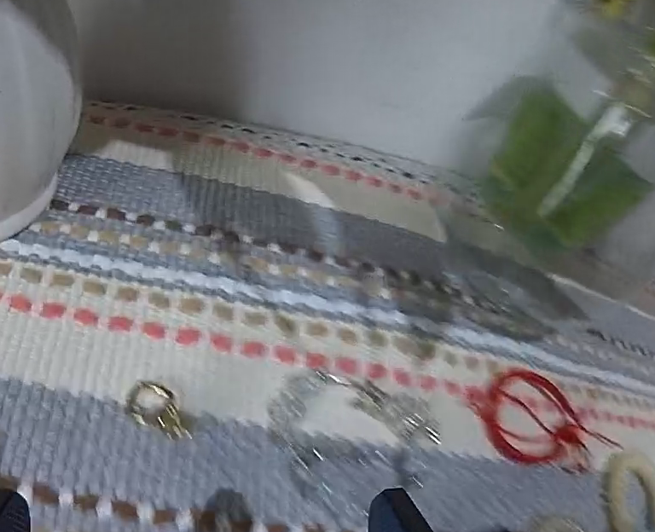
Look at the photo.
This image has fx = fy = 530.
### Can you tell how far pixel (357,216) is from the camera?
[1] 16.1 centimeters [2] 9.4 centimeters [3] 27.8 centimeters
3

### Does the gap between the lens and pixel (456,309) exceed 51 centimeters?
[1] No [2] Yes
1

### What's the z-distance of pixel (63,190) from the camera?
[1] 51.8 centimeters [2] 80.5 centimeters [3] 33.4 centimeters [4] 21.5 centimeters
4

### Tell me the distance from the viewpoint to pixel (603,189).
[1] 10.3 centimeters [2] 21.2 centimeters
2

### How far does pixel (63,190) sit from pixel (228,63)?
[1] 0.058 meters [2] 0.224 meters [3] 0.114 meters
3

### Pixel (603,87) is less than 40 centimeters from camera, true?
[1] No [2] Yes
2

